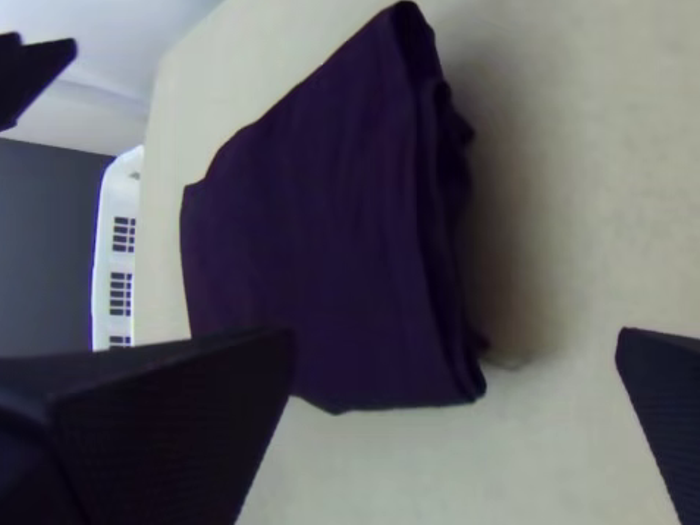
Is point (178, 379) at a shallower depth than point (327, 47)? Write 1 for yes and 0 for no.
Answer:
1
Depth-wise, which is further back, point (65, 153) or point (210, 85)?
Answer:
point (65, 153)
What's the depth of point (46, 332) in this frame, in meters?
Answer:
1.472
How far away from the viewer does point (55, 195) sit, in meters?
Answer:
1.474
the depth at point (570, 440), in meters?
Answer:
0.194
